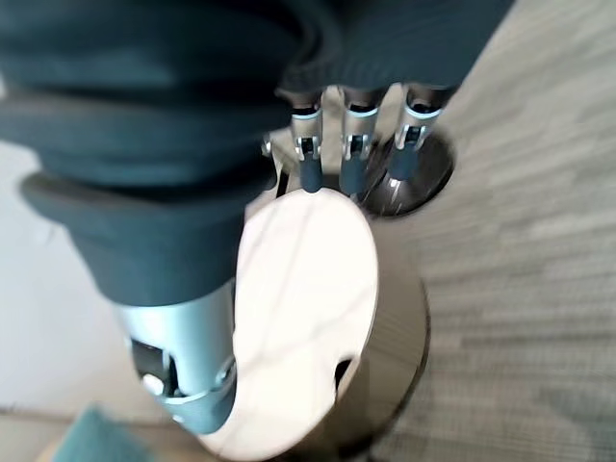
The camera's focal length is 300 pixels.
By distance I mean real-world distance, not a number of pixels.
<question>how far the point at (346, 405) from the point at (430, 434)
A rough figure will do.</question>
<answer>around 256 millimetres</answer>
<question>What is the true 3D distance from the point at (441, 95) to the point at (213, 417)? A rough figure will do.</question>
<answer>around 130 millimetres</answer>
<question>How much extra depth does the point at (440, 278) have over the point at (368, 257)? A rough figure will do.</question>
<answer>around 180 millimetres</answer>
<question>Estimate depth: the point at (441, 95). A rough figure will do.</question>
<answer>around 107 millimetres</answer>
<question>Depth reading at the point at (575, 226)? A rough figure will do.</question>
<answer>around 584 millimetres</answer>
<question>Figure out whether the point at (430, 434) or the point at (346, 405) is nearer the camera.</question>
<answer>the point at (346, 405)</answer>
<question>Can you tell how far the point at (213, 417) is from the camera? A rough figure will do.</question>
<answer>around 91 millimetres</answer>
